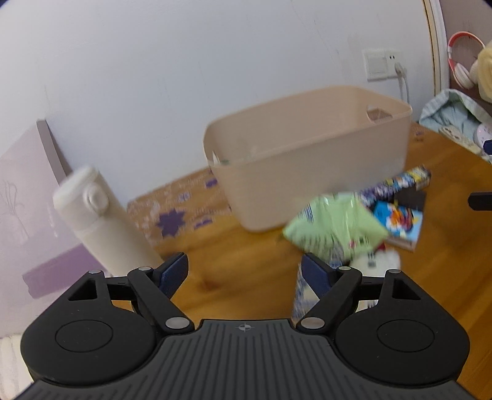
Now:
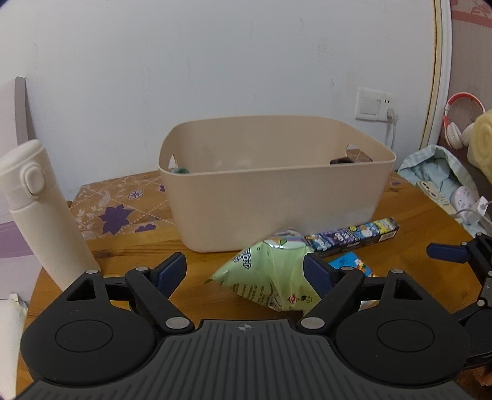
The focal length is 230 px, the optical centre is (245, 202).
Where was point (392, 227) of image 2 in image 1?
[425, 174]
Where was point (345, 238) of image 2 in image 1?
[384, 191]
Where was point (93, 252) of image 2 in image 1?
[161, 256]
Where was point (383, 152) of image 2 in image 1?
[400, 107]
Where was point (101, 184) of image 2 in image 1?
[147, 196]
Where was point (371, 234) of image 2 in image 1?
[407, 184]
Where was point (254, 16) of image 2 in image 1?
[247, 8]
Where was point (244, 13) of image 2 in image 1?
[237, 8]
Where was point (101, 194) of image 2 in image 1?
[150, 204]
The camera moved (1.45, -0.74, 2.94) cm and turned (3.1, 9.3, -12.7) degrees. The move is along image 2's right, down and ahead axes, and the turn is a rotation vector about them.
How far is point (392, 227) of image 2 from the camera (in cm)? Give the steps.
Same point in image 1: (425, 174)
Lens distortion: too large to triangulate
Depth ≈ 27.9 cm
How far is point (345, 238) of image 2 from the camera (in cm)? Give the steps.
Same point in image 1: (384, 191)
Lens distortion: too large to triangulate
Depth ≈ 26.7 cm
